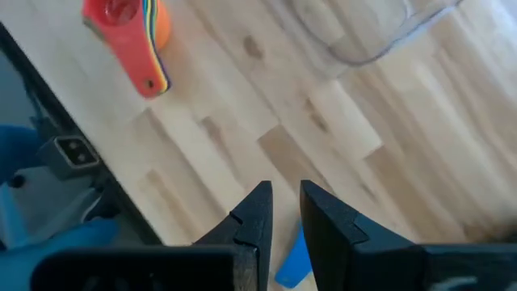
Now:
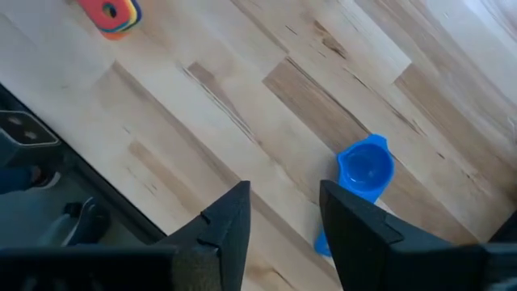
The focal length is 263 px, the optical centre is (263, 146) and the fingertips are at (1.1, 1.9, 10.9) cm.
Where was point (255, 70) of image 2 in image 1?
[252, 131]
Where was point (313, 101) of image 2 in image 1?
[294, 162]
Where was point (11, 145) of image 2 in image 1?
[68, 166]
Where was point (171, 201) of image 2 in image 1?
[171, 220]
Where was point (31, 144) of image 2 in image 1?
[80, 164]
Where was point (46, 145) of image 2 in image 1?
[90, 164]
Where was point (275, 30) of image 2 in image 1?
[274, 102]
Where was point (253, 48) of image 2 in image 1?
[253, 113]
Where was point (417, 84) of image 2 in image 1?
[384, 163]
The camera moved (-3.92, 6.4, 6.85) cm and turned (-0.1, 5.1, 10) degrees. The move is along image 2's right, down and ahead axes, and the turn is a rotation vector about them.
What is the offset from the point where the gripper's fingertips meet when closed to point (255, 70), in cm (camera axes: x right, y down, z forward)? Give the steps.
Same point in image 1: (252, 131)
Lens distortion: small
With the camera's turn undone = (252, 131) rotated by (0.1, -5.1, -10) degrees = (226, 135)
Disparity in y = 135 − 70 = 65 px
Pixels from centre = 135 − 146 = -11 px
Depth = (focal length × move down − pixels from centre × move ahead) ÷ disparity = (263 × 6.4 − (-11) × 6.85) ÷ 65 = (1683.2 − (-75.35)) ÷ 65 = 1758.55 ÷ 65 = 27.1 cm
Right of the camera = (x − centre x) × depth ÷ focal length = (255 − 263) × 27.1 ÷ 263 = -0.8 cm
Down from the camera = (y − centre y) × depth ÷ focal length = (70 − 146) × 27.1 ÷ 263 = -7.8 cm
Offset = (right, down, depth) − fingertips = (-0.8, -7.8, 27.1) − (1.1, 1.9, 10.9) = (-1.9, -9.7, 16.2) cm
Between the fingers? no
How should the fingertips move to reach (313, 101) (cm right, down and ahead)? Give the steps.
Same point in image 1: (294, 162)
Lens distortion: small
With the camera's turn undone = (294, 162) rotated by (0.1, -5.1, -10) degrees = (273, 158)
Disparity in y = 158 − 101 = 57 px
Pixels from centre = 158 − 146 = 12 px
Depth = (focal length × move down − pixels from centre × move ahead) ÷ disparity = (263 × 6.4 − 12 × 6.85) ÷ 57 = (1683.2 − 82.2) ÷ 57 = 1601 ÷ 57 = 28.1 cm
Right of the camera = (x − centre x) × depth ÷ focal length = (313 − 263) × 28.1 ÷ 263 = 5.3 cm
Down from the camera = (y − centre y) × depth ÷ focal length = (101 − 146) × 28.1 ÷ 263 = -4.8 cm
Offset = (right, down, depth) − fingertips = (5.3, -4.8, 28.1) − (1.1, 1.9, 10.9) = (4.2, -6.7, 17.2) cm
Between the fingers? no
